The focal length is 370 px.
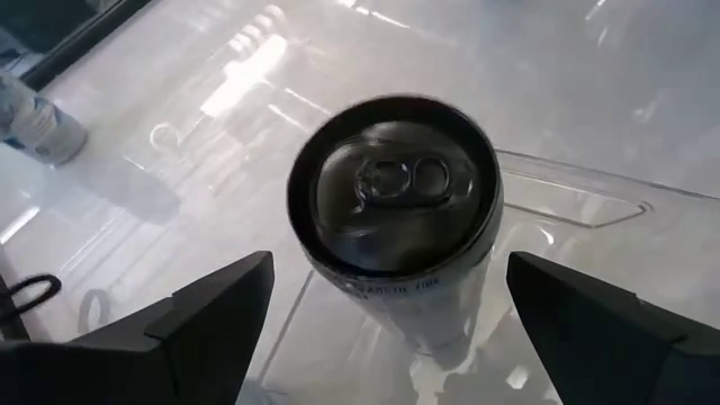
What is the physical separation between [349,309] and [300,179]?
0.543 feet

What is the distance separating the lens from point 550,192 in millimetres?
247

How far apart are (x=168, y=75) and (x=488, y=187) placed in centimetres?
42.7

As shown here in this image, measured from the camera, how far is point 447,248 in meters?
0.081

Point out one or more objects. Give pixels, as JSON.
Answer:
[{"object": "clear bin", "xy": [585, 214]}]

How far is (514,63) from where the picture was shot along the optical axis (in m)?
0.303

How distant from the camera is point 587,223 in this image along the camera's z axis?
23.2 cm

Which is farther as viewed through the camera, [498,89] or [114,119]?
[114,119]

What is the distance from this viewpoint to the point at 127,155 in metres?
0.359

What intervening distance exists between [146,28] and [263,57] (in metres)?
0.202

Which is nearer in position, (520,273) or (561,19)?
(520,273)

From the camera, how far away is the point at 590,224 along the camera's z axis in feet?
0.760

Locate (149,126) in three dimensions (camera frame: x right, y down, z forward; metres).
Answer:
(-0.219, -0.082, 0.372)

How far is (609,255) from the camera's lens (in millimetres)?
221

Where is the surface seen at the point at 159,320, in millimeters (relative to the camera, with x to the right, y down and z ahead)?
(-36, 20, 64)

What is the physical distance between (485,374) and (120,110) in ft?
1.417

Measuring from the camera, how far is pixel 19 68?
462 millimetres

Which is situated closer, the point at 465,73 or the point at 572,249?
the point at 572,249
